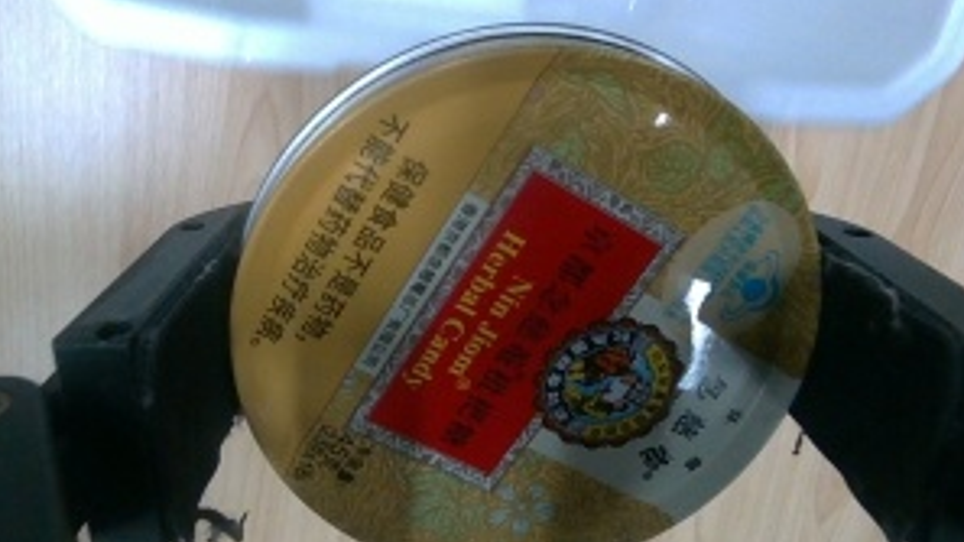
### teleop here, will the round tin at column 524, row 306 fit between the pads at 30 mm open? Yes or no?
No

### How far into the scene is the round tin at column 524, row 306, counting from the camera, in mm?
79

